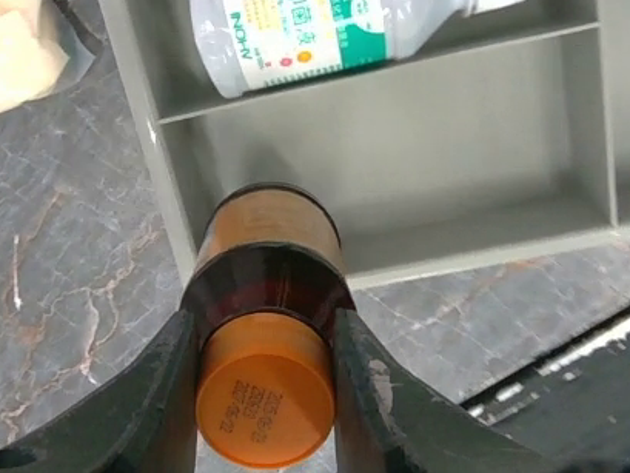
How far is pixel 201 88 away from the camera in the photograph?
9.39 inches

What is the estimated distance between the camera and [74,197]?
0.259 metres

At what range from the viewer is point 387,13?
0.194 m

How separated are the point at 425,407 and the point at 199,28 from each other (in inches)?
5.58

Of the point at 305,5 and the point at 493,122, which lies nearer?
the point at 305,5

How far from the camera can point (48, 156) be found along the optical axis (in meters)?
0.254

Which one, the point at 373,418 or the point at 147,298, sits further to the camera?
the point at 147,298

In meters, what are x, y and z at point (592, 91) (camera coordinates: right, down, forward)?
(0.089, -0.047, 0.221)

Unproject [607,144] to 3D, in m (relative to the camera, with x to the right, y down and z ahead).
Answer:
(0.093, -0.029, 0.218)

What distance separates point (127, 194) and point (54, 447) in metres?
0.193

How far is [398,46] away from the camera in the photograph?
0.669ft

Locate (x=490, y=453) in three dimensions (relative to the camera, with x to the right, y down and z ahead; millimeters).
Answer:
(19, 24, 75)

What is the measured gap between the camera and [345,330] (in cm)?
12.9

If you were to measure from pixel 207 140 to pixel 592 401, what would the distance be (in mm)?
195

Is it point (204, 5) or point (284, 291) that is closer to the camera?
point (284, 291)

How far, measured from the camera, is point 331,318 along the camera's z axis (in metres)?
0.148

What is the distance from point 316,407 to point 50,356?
0.629 feet

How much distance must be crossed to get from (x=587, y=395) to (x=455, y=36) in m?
0.161

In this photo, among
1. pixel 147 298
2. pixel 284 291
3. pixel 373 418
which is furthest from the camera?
pixel 147 298

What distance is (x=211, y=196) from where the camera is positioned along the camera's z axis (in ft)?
0.830

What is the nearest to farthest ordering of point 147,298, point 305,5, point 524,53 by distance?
point 305,5 < point 524,53 < point 147,298

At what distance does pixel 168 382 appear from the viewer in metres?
0.100

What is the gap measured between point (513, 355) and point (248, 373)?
18.2 centimetres
